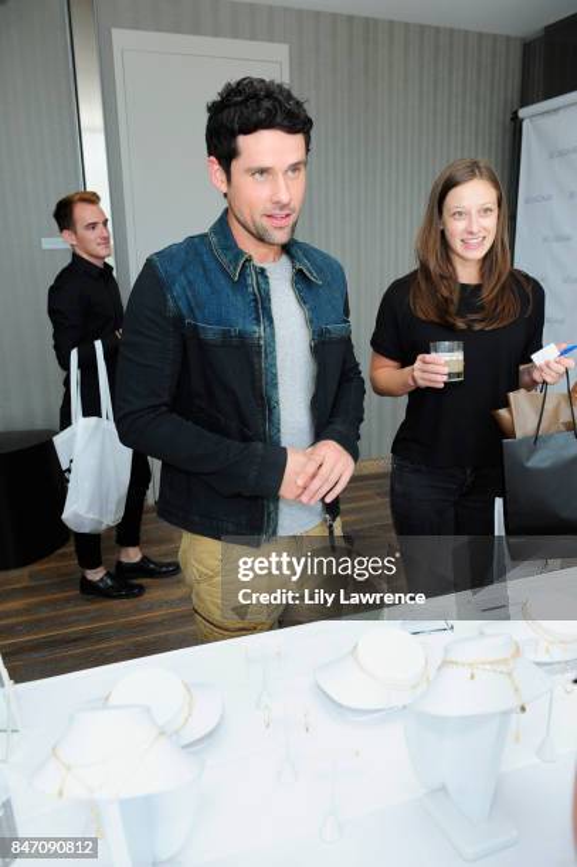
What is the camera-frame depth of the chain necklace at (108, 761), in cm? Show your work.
Edges: (56, 743), (164, 742)
Physical size across the view ≈ 10.4 cm
Apparent size = √((164 - 56)² + (743 - 742)²) = 108 px
Focal length ≈ 650 px
Depth = focal length × physical size / apparent size = 650 × 10.4 / 108 = 62.6 cm
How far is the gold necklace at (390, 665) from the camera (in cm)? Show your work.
Edges: (356, 661), (426, 662)
Physical size across the view ≈ 9.9 cm
Apparent size = √((426 - 356)² + (662 - 661)²) = 70 px
Depth = focal length × physical size / apparent size = 650 × 9.9 / 70 = 91.9 cm
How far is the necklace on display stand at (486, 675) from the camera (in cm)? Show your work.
Edges: (437, 680), (519, 680)
Physical size across the view ≈ 9.1 cm
Apparent size = 519 - 437 = 82 px
Depth = focal length × physical size / apparent size = 650 × 9.1 / 82 = 72.1 cm
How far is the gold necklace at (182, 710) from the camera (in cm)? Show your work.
Edges: (179, 678), (175, 735)
Physical size across the view ≈ 7.9 cm
Apparent size = √((179 - 175)² + (735 - 678)²) = 57 px
Depth = focal length × physical size / apparent size = 650 × 7.9 / 57 = 90.1 cm
